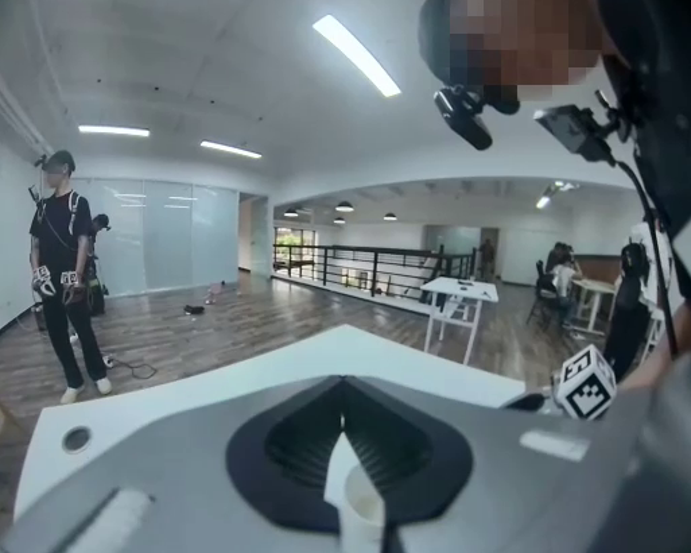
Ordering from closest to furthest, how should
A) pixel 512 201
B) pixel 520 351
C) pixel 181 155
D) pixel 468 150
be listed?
pixel 520 351 < pixel 468 150 < pixel 181 155 < pixel 512 201

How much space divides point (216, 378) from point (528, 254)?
6.219 m

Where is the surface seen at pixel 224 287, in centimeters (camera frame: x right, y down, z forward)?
(-251.7, 23.0, 387.0)

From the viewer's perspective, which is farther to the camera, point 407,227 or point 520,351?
point 407,227

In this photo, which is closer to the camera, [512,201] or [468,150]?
[468,150]

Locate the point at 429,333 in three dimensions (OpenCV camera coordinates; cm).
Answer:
(71.6, 48.8, 165.0)

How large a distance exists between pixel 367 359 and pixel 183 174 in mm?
4868

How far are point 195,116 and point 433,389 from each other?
491.9 cm

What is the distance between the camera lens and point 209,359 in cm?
152.9

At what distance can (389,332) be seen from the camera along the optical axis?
94.38 inches

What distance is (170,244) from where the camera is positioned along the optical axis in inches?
128.90

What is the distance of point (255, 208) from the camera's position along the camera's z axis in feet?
16.705

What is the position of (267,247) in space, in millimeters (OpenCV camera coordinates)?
(-1996, -751, 5014)

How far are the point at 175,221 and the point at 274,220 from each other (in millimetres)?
2347

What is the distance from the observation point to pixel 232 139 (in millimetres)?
3776

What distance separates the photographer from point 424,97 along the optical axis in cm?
249.4

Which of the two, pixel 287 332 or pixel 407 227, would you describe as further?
pixel 407 227

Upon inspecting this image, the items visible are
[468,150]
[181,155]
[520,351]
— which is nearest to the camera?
[520,351]

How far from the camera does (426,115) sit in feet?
8.569

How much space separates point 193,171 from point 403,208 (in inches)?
184.53

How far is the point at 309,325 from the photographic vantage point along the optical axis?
96.82 inches

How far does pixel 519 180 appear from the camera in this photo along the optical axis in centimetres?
209.5

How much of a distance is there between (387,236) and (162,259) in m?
4.850
